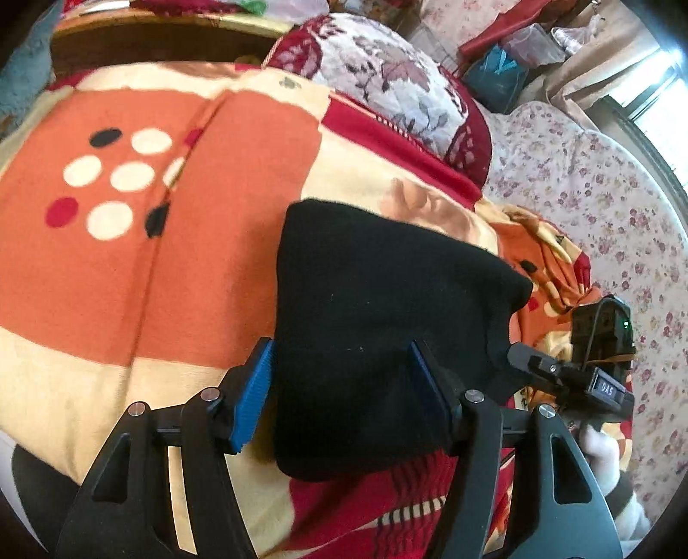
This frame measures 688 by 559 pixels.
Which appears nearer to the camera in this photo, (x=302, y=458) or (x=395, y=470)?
(x=302, y=458)

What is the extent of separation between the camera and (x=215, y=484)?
0.138 feet

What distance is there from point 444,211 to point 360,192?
12.5 centimetres

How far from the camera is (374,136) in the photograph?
11.61 inches

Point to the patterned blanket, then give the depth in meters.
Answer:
[150,267], 0.121 meters

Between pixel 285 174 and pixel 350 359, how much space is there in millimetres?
147

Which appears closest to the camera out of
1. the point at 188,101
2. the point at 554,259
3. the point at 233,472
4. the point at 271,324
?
the point at 233,472

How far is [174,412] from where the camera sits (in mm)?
68

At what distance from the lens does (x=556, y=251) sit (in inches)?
14.42

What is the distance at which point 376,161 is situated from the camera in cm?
26.9

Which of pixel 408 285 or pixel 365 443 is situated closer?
pixel 365 443

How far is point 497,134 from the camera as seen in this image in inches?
22.83

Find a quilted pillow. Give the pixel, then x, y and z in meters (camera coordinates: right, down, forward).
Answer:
[387,77], at (0.082, -0.360, 0.362)

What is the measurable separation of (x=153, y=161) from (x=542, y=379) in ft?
1.108

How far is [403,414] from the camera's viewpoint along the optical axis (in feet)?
0.367

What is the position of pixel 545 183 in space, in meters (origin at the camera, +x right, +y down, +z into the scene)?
(0.515, -0.244, 0.482)

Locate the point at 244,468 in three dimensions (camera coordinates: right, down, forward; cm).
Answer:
(-4.7, 9.2, 9.9)

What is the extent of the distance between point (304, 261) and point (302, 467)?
103 millimetres

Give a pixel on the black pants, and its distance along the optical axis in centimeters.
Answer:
[387,310], 13.1 centimeters

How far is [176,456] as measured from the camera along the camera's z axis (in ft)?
0.273
